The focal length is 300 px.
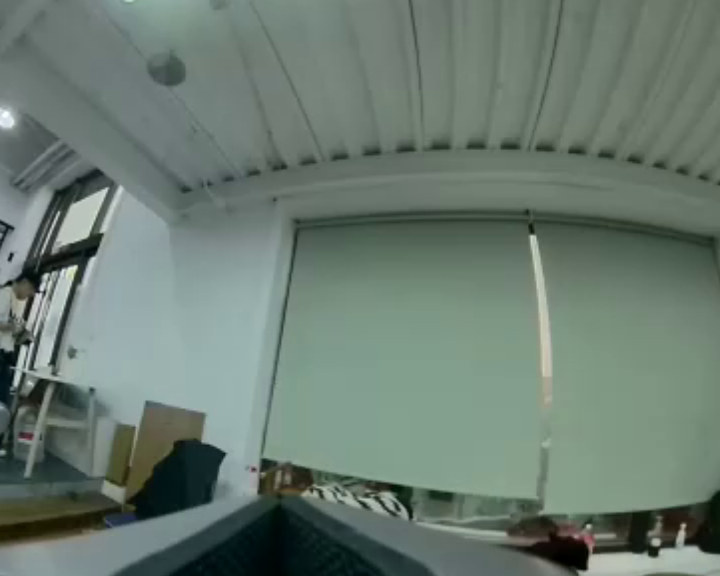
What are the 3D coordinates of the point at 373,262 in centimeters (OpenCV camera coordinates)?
(9.8, -18.0, 213.5)

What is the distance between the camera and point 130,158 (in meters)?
1.856

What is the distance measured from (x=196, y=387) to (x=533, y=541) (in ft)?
7.897

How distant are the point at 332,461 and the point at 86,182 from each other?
614.8 centimetres

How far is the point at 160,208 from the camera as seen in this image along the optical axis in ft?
7.374

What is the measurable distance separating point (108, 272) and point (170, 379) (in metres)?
1.607

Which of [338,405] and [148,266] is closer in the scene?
[338,405]

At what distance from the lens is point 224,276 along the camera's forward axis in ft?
6.837

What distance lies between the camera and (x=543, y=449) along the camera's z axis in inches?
58.52

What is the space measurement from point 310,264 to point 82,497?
2.430 m

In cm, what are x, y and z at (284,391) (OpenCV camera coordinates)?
(-48.8, 68.2, 184.9)

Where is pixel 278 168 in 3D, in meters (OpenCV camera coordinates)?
(-0.608, -0.963, 2.291)

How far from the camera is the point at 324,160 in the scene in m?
2.219

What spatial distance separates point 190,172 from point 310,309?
156.1cm

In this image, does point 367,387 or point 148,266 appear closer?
point 367,387

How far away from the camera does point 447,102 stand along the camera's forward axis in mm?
1762

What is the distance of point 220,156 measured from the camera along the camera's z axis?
6.887 ft

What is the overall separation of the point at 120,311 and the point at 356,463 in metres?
2.397

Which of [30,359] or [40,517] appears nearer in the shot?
[40,517]

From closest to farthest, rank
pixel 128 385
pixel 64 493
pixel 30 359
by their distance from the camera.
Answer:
pixel 64 493, pixel 128 385, pixel 30 359

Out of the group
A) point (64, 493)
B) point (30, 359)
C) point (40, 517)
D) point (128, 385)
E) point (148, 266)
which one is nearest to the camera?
point (40, 517)

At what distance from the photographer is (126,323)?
2.094 m

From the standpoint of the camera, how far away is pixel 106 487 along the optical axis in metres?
1.391
